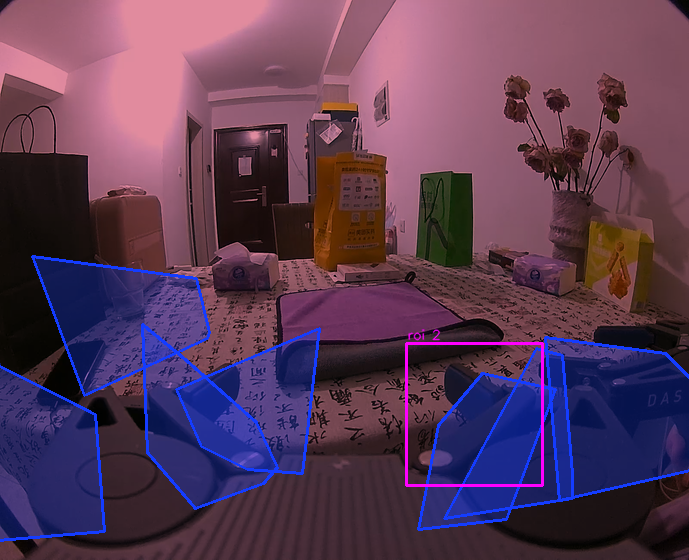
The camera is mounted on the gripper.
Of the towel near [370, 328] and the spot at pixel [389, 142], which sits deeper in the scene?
the spot at pixel [389, 142]

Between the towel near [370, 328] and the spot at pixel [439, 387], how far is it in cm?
17.1 cm

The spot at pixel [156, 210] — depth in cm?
75.3 cm

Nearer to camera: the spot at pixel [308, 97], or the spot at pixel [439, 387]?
the spot at pixel [439, 387]

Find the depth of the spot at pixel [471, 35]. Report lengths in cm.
105.7 cm

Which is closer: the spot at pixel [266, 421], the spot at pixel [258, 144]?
the spot at pixel [266, 421]

